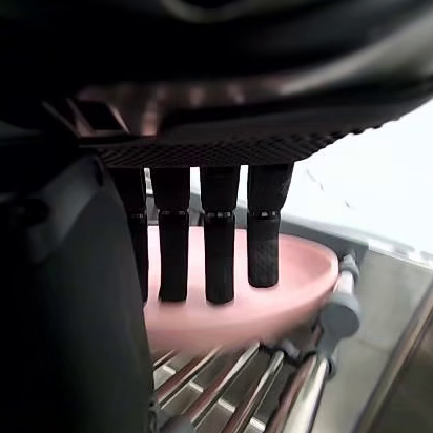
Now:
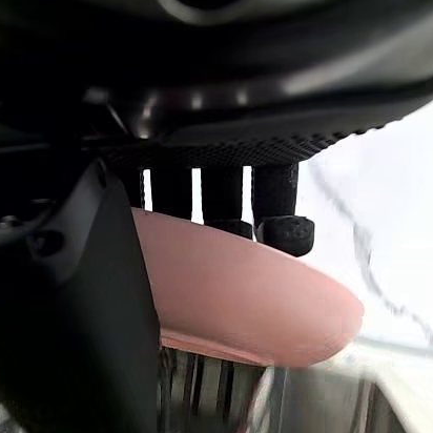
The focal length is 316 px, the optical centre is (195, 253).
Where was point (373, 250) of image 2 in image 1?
out of view
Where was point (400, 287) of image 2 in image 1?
out of view
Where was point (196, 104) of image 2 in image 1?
on the gripper
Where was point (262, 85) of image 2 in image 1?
on the gripper
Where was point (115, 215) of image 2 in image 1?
on the gripper
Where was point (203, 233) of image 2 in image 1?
moved
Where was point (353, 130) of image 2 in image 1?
on the gripper
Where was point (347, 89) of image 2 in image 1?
on the gripper
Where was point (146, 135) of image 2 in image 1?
on the gripper
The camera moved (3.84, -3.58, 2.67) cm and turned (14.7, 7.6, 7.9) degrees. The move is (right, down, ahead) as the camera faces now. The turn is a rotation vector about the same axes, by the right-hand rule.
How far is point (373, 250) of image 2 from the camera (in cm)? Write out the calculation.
Same point in image 1: out of view, so can't triangulate
Depth by eye ~ 37.3 cm
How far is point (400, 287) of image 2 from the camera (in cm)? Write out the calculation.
Same point in image 1: out of view, so can't triangulate
Depth by eye ~ 36.1 cm
